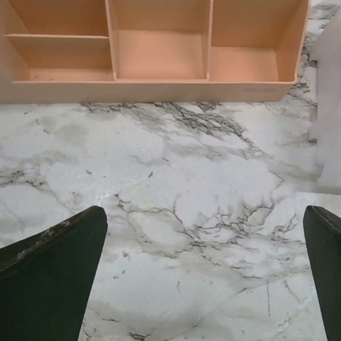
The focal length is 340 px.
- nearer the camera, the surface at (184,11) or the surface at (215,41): The surface at (184,11)
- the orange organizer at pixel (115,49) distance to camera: 299 mm
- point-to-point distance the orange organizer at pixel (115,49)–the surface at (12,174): 142 mm
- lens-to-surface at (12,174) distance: 323 mm
